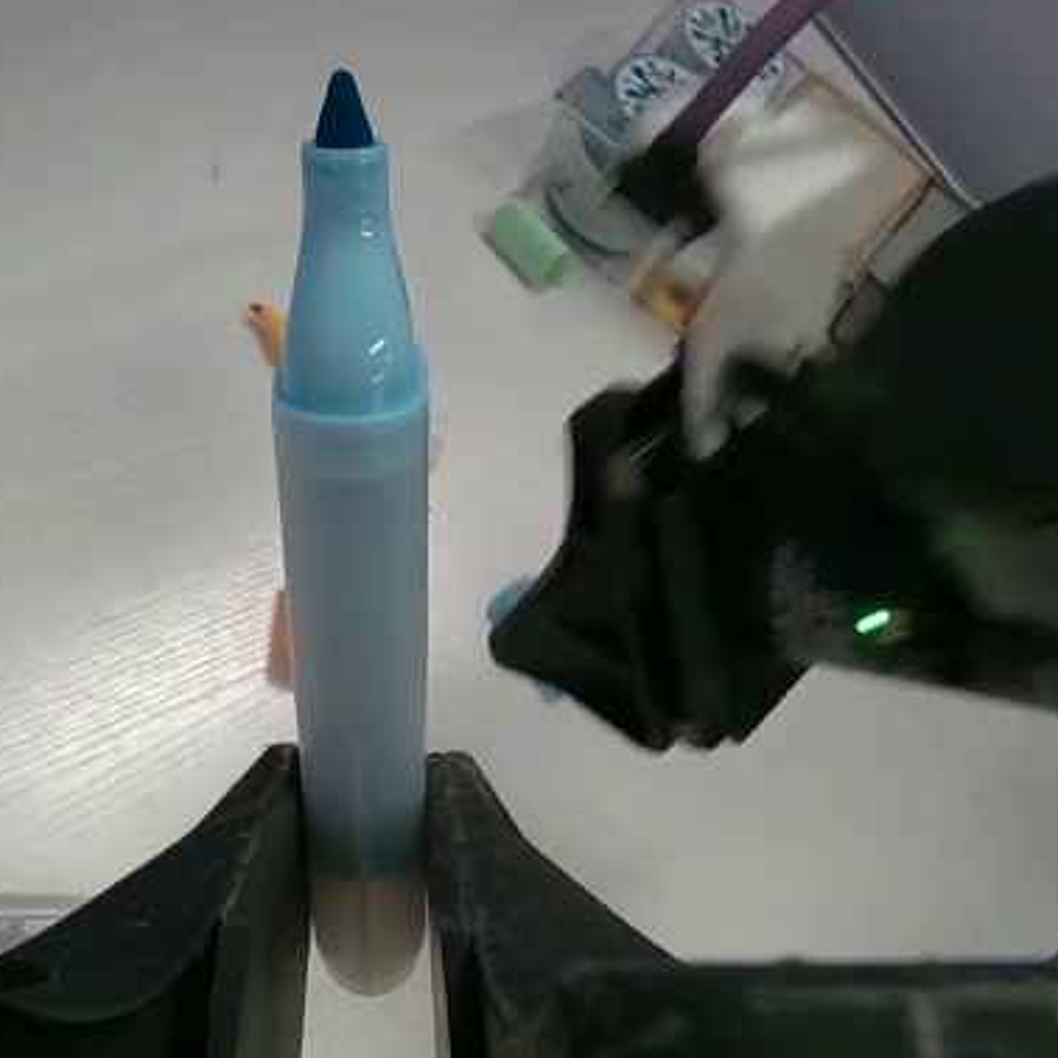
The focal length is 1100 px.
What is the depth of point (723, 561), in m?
0.25
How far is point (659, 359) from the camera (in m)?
0.55
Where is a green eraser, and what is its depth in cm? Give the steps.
Pixel: (522, 236)
Edge pixels: (496, 212), (563, 279)
Apparent size = sqrt((563 - 496)^2 + (279 - 212)^2) = 95 px
True size ≈ 4.6 cm
Distance from the camera = focal length * true size / apparent size = 1100 * 4.6 / 95 = 53.3 cm
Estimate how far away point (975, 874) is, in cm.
48.8
